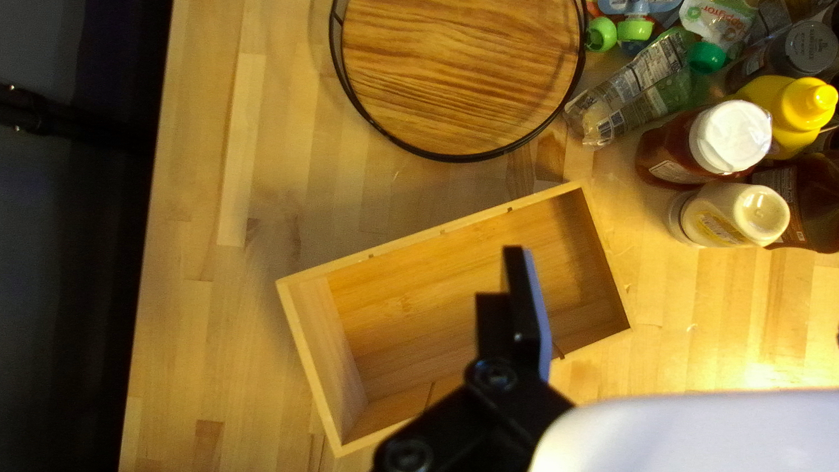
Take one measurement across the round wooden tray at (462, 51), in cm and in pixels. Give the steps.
Physical span ≈ 23.1 cm
Opposite edges: (341, 40), (581, 40)
Apparent span = 581 − 341 = 240 px
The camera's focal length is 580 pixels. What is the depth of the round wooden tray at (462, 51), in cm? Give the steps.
Distance = focal length × physical span / apparent span = 580 × 23.1 / 240 = 55.8 cm
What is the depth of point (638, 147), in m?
0.559
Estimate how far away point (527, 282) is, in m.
0.127
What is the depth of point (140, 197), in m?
0.805
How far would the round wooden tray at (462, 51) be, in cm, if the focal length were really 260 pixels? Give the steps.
Distance = focal length × physical span / apparent span = 260 × 23.1 / 240 = 25.0 cm
